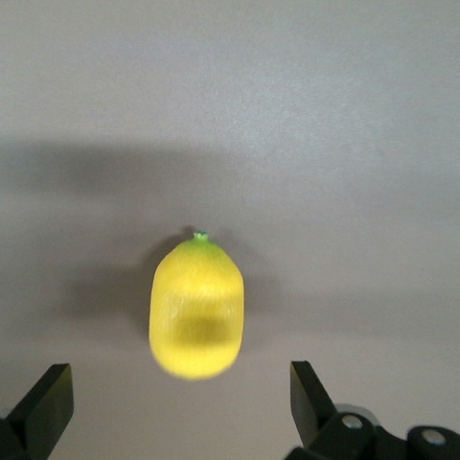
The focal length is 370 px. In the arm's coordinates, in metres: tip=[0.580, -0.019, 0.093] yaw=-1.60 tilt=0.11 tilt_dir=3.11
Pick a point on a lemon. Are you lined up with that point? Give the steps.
Lemon: pixel (196, 320)
Where the gripper would land: (186, 321)
Error right in the picture ≈ 0.006 m
Error up in the picture ≈ 0.000 m
Picture right, in the arm's axes = (cos(yaw), sin(yaw)) = (cos(-1.60), sin(-1.60)) = (-0.029, -1.000)
Picture up, in the arm's axes = (-sin(yaw), cos(yaw)) = (1.000, -0.029)
Move = error right × picture right + error up × picture up = 0.006 × (-0.029, -1.000) + 0.000 × (1.000, -0.029) = (0.000, -0.006) m
Target = tip + move = (0.580, -0.019) + (0.000, -0.006) = (0.580, -0.025) m
Distance to move = √(0.000² + (-0.006)²) = 0.006 m
Lined up (within 0.02 m)? 0.006 < 0.02, so yes
